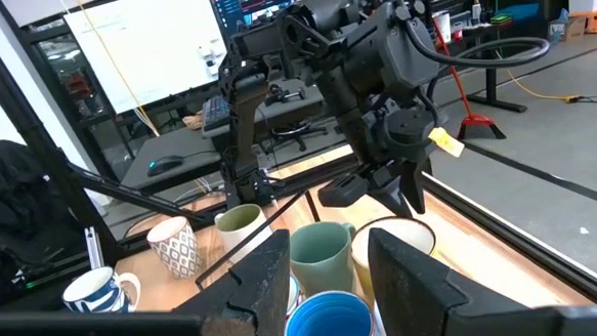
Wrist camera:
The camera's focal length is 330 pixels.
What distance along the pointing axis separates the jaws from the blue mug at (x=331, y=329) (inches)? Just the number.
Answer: 6.8
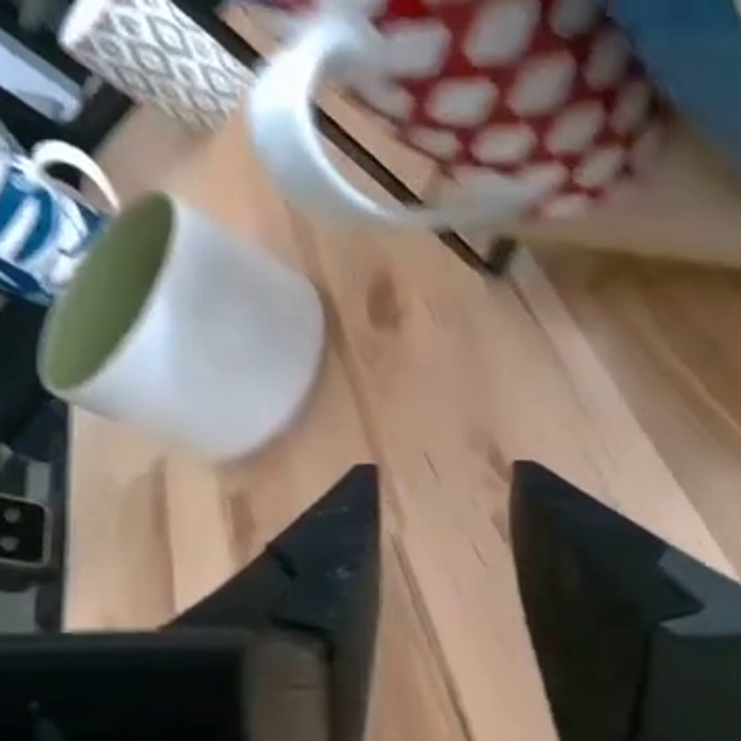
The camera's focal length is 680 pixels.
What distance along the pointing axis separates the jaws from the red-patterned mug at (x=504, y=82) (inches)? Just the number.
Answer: 2.4
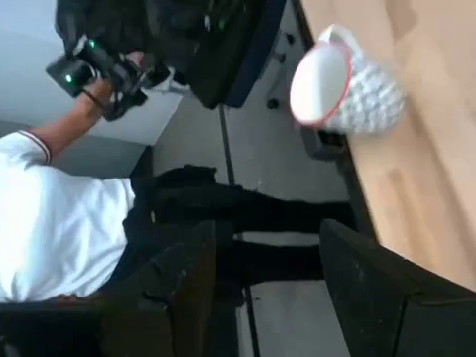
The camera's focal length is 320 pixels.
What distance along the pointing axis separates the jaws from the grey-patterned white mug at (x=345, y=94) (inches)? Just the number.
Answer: 8.2
